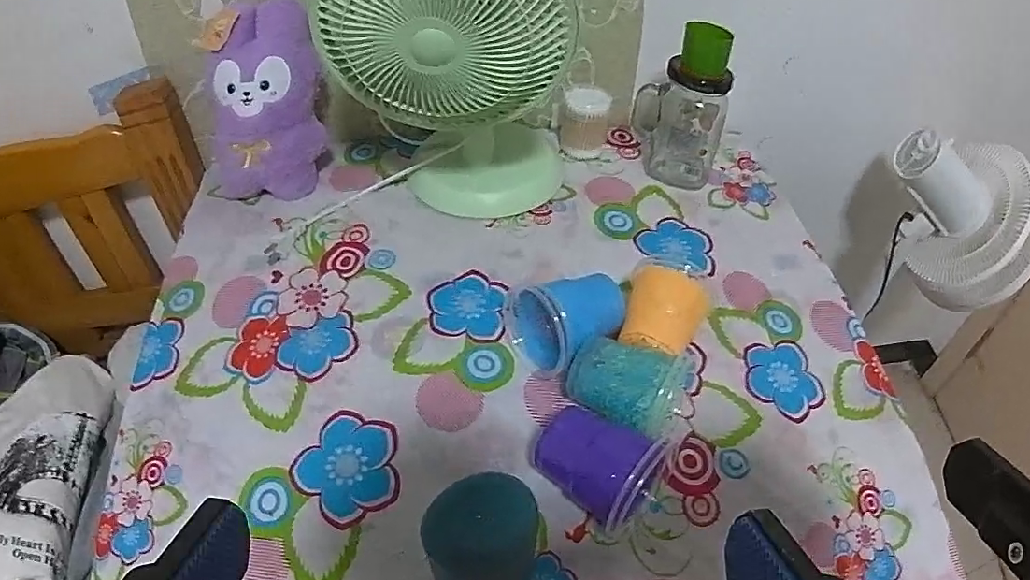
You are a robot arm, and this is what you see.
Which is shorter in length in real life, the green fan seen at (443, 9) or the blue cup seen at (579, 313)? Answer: the blue cup
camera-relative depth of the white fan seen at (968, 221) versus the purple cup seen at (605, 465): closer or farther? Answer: farther
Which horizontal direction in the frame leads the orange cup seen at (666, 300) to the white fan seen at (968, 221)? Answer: right
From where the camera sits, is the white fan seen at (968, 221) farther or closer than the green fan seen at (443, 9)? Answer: farther
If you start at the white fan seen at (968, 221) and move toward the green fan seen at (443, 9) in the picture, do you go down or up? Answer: up
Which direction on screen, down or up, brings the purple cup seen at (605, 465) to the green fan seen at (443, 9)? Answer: up
